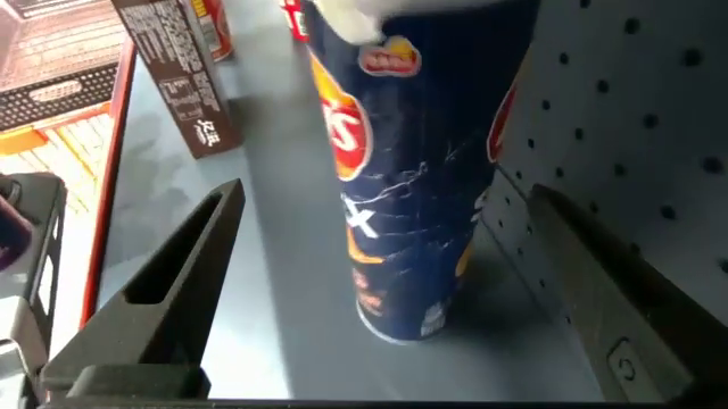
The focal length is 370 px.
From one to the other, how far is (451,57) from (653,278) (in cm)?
6.9

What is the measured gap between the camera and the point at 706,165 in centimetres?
12.4

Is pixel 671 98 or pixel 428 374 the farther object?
pixel 428 374

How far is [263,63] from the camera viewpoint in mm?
488

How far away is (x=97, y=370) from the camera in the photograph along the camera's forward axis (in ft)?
0.204

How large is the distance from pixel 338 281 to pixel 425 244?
13.6 centimetres

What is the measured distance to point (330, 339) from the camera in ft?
0.827

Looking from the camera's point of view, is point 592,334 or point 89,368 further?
point 592,334

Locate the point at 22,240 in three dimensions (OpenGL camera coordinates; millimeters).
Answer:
(-252, -30, -280)

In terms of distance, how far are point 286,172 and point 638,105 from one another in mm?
280

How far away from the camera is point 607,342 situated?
83 mm

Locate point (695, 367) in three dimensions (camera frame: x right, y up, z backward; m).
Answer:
(0.057, -0.029, -0.064)

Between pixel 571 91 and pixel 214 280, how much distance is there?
169 millimetres

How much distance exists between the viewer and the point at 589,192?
176 millimetres

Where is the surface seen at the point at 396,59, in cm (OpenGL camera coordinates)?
(0.9, 3.6, -9.7)

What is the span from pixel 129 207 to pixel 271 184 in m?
0.130

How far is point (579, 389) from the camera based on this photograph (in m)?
0.223

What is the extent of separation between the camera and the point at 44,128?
2.219 feet

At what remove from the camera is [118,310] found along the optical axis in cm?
7.4

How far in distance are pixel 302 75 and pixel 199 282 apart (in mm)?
417

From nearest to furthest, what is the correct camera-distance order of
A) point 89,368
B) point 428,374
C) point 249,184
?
point 89,368 < point 428,374 < point 249,184

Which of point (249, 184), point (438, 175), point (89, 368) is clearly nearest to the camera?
point (89, 368)

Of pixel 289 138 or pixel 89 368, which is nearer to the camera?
pixel 89 368
